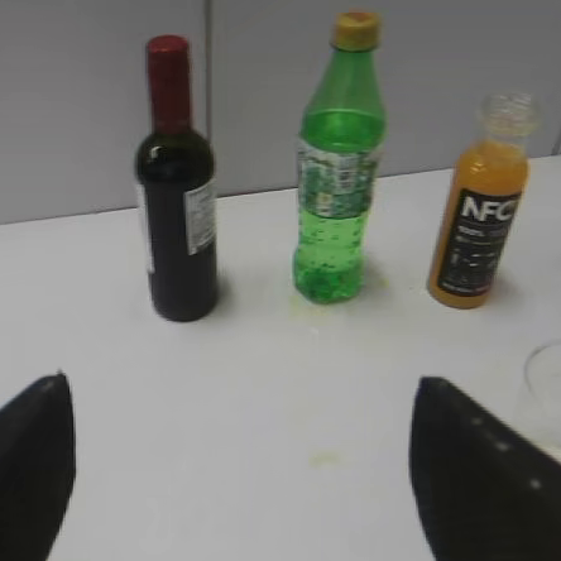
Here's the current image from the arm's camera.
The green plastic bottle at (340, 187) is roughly 61 millimeters across.
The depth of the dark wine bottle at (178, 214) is 457 millimeters.
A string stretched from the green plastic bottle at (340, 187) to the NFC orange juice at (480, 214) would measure 110 millimeters.
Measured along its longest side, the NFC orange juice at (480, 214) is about 187 millimeters.
